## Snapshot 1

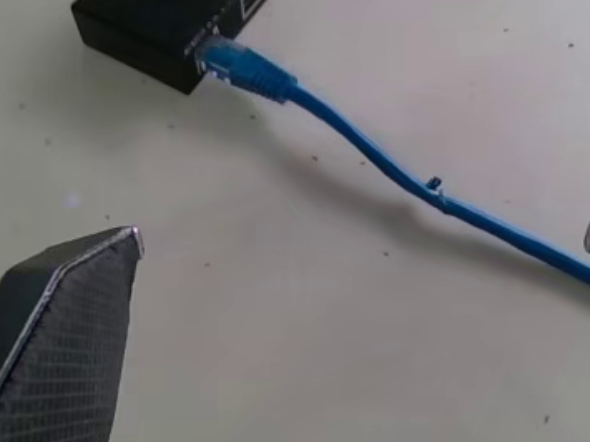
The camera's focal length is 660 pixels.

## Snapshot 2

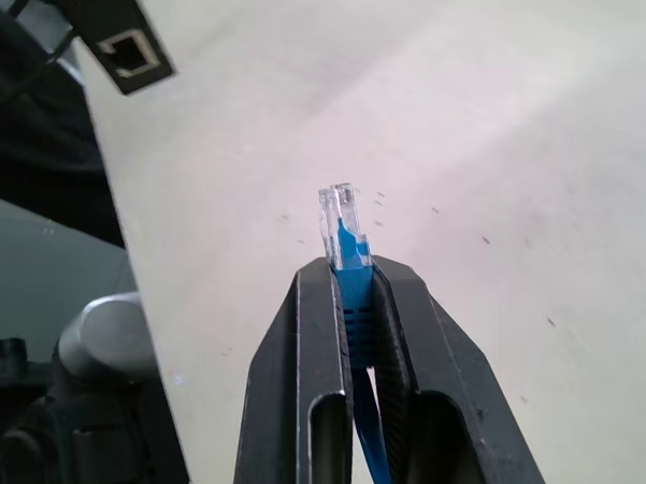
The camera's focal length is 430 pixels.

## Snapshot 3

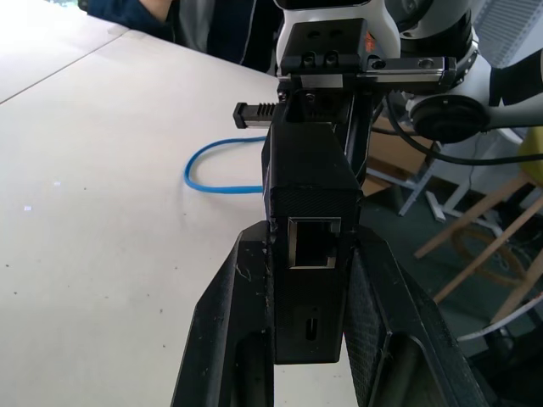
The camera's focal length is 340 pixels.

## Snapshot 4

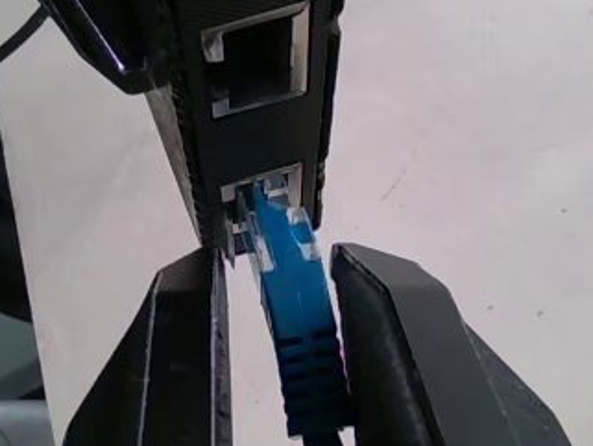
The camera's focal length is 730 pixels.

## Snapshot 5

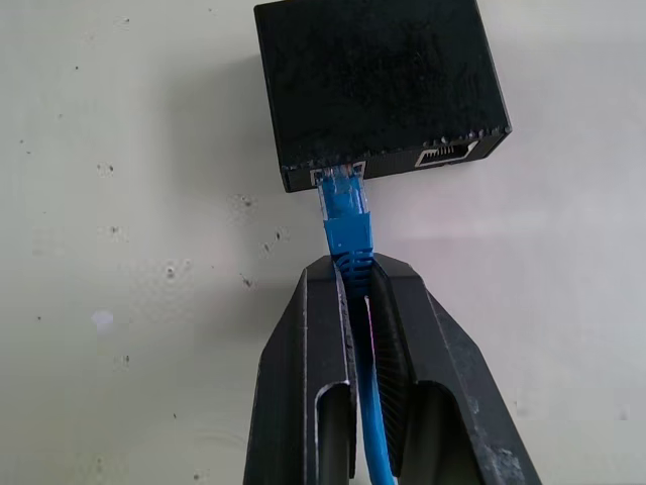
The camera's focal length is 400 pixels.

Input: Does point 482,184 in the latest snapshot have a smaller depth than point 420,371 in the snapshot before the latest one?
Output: no
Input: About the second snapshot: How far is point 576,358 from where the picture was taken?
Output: 146 millimetres
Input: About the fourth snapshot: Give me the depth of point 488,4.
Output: 274 millimetres
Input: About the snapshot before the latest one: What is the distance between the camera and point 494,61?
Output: 261 millimetres
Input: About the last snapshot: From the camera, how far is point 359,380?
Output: 88 millimetres
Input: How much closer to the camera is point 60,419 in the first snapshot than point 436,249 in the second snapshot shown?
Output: 108 millimetres
